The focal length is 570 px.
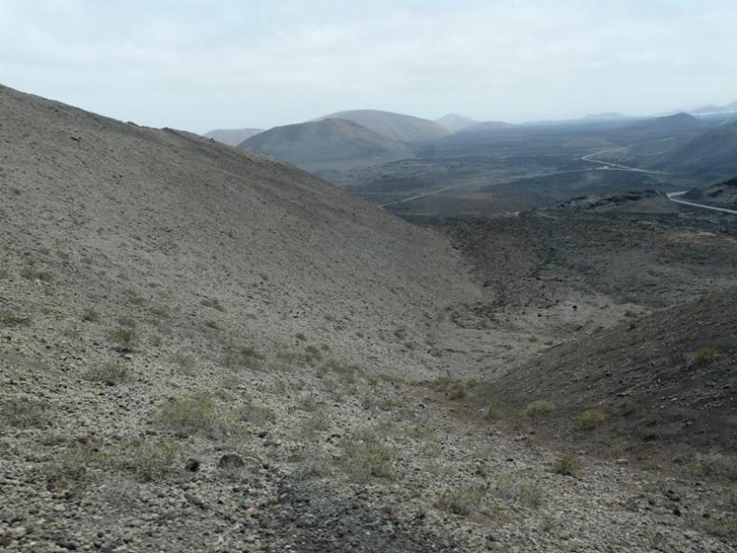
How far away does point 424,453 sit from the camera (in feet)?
37.9

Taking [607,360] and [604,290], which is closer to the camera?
[607,360]

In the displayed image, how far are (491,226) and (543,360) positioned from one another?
44.8 meters

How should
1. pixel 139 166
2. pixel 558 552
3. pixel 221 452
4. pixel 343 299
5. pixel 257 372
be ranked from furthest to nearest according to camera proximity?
pixel 139 166, pixel 343 299, pixel 257 372, pixel 221 452, pixel 558 552

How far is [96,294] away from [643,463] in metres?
15.3

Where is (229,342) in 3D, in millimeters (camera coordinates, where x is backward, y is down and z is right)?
(-17859, 2076, -4372)

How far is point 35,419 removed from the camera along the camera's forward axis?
8.99 metres

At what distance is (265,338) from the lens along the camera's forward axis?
20.2 metres

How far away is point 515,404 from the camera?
16.8 m

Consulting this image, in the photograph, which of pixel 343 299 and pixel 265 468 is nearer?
pixel 265 468

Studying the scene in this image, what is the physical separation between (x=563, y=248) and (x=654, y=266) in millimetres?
9686

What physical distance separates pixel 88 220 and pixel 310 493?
2036 cm

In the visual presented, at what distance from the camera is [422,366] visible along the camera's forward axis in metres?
24.2

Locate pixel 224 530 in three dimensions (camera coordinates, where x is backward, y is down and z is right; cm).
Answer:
(-743, 331, -188)

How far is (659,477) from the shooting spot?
10.7 meters

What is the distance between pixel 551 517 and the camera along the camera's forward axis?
8.97 meters

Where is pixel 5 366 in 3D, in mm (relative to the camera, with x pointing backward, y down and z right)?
(-10359, 1629, -6607)

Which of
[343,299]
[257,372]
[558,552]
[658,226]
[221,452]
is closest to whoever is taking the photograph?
[558,552]

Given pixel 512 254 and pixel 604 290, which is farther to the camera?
pixel 512 254

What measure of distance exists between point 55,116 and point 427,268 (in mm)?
26866

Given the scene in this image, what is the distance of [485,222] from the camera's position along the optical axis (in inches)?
2618

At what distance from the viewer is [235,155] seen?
174 feet

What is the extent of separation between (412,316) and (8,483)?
83.8 ft
